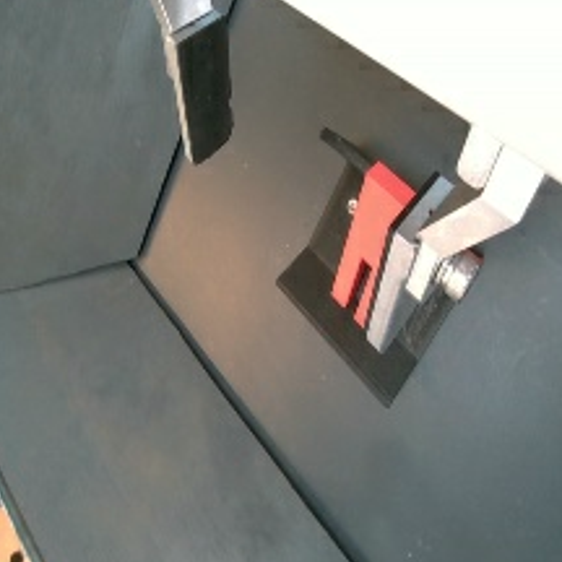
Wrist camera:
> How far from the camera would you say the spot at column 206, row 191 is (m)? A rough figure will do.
0.43 meters.
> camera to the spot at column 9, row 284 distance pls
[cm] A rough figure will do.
46 centimeters.
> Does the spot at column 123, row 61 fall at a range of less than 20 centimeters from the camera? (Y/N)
N.
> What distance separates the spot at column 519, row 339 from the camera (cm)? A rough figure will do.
30 centimeters.
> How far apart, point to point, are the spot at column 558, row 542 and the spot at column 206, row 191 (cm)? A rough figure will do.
37 centimeters.
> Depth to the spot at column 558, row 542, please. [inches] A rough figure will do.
12 inches.
